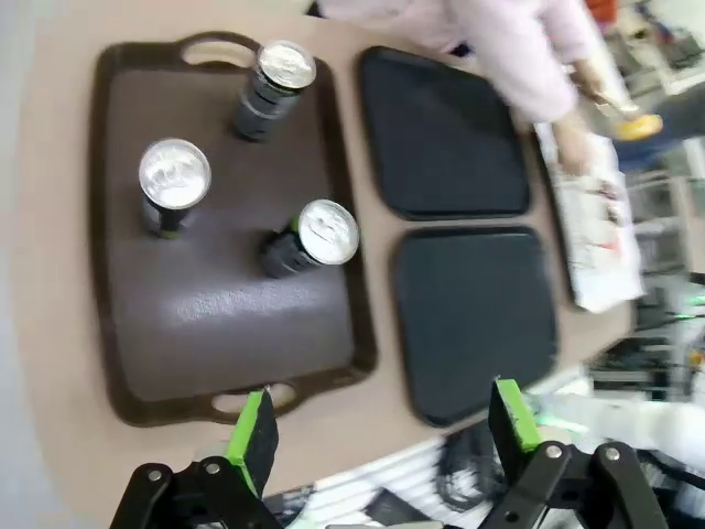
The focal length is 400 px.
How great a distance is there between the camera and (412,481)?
63.5cm

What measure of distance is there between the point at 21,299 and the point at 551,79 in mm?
692

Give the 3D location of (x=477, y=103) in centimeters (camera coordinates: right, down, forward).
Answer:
(21.4, -28.7, 62.2)

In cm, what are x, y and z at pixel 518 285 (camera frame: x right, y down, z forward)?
(26.8, 2.6, 60.8)

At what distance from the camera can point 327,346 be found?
1.421 feet

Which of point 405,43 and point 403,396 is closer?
point 403,396

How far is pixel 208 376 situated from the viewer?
0.368 metres

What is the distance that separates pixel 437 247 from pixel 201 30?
41.5cm

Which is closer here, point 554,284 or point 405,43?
point 405,43

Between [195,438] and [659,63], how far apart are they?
3767 millimetres

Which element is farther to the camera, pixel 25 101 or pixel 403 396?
pixel 403 396

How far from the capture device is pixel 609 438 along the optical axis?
0.738 metres

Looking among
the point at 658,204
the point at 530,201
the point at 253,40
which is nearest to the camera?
the point at 253,40

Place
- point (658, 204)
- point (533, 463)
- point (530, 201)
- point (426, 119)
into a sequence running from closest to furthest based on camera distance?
point (533, 463)
point (426, 119)
point (530, 201)
point (658, 204)

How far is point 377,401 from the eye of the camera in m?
0.457

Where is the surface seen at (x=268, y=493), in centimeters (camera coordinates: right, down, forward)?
(-9.2, 24.2, 38.1)

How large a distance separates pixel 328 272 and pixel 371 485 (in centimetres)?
38.7

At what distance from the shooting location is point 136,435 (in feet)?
1.067

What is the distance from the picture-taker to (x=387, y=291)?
0.483 meters

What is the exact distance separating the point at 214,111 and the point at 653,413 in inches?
38.88

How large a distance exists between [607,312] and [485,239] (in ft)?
1.456

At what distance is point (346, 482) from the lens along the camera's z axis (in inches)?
22.56

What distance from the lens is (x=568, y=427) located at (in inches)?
32.97
